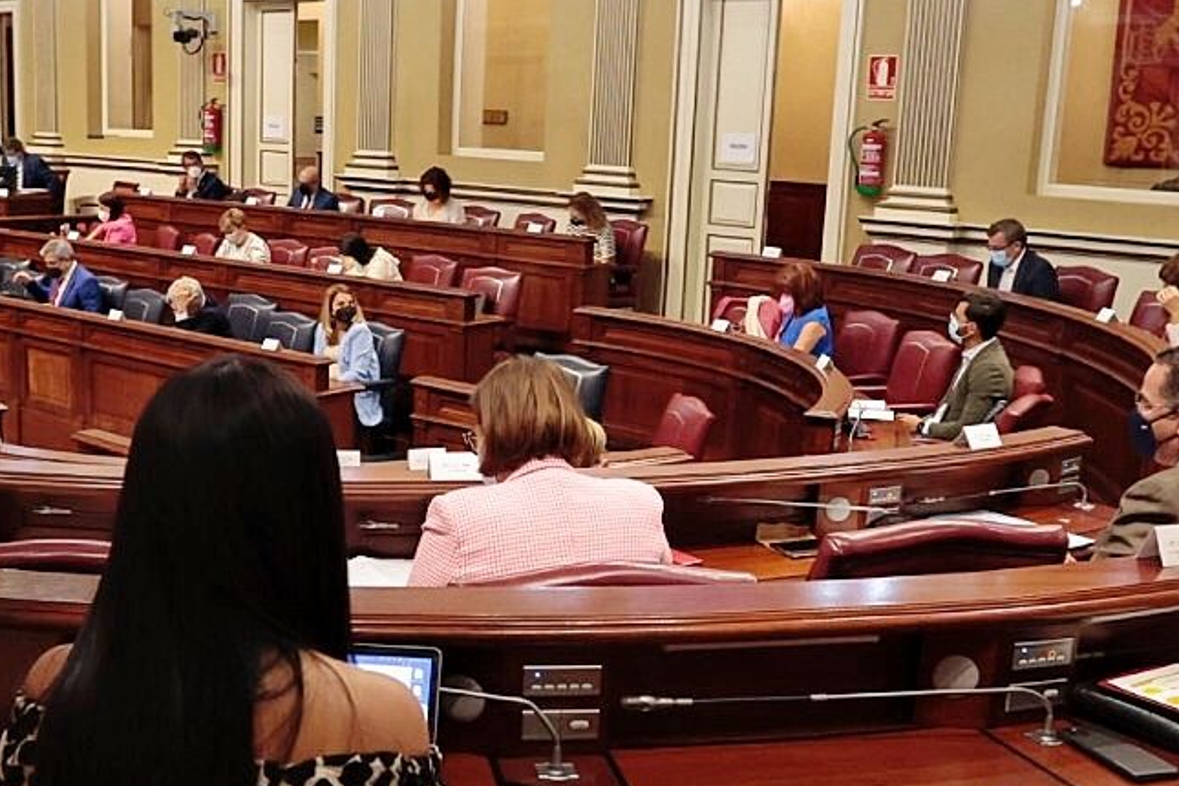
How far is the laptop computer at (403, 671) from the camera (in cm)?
207.8
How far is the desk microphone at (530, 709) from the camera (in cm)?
215.0
